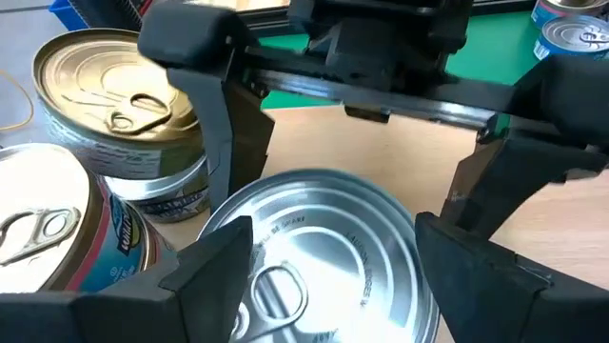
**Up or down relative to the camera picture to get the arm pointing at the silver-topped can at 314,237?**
down

